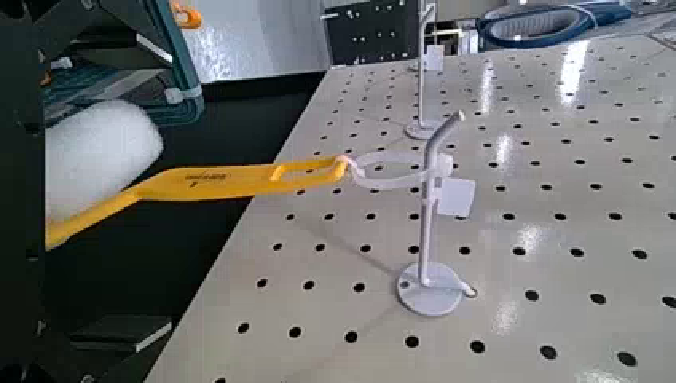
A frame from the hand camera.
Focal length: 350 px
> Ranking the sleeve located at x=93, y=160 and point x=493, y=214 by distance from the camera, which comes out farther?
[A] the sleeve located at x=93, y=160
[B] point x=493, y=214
[B]
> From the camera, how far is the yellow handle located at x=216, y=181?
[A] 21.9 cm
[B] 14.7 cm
[B]
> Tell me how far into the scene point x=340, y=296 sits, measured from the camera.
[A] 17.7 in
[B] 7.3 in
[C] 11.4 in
[B]
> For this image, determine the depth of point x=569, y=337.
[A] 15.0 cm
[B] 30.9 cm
[A]
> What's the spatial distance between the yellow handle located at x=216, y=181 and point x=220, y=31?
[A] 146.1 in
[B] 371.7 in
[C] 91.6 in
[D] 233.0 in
[C]
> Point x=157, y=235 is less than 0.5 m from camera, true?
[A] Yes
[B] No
[A]
